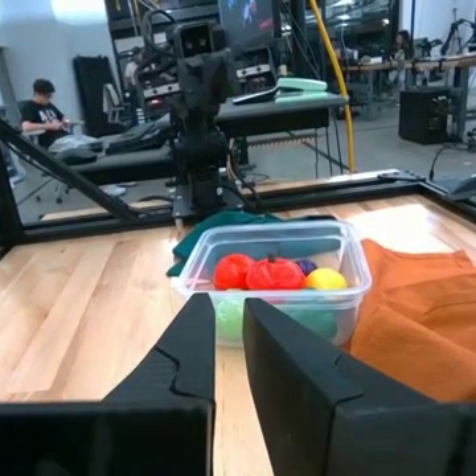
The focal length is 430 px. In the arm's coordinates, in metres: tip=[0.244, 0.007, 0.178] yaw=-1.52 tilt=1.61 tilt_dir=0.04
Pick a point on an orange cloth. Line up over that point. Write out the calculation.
Orange cloth: at (460, 329)
Going straight down, the gripper lands: below the image
Error right in the image ≈ 0.187 m
Error up in the image ≈ 0.194 m
Image right, in the arm's axes = (cos(yaw), sin(yaw)) = (cos(-1.52), sin(-1.52)) = (0.051, -0.999)
Image up, in the arm's axes = (-sin(yaw), cos(yaw)) = (0.999, 0.051)
Move = error right × image right + error up × image up = 0.187 × (0.051, -0.999) + 0.194 × (0.999, 0.051) = (0.203, -0.177) m
Target = tip + move = (0.244, 0.007) + (0.203, -0.177) = (0.447, -0.170) m
Distance to move = √(0.203² + (-0.177)²) = 0.269 m
Already lined up (within 0.02 m)? 0.269 ≥ 0.02, so no
